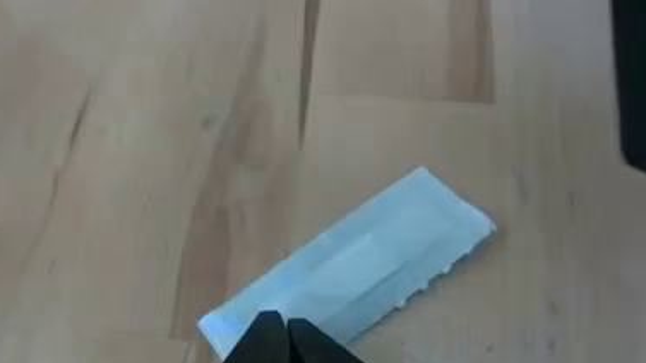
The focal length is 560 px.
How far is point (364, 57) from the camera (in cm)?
13.5
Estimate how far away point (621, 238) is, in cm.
11.2
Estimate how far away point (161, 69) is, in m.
0.140
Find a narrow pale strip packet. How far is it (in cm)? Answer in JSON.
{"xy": [355, 257], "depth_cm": 11.6}
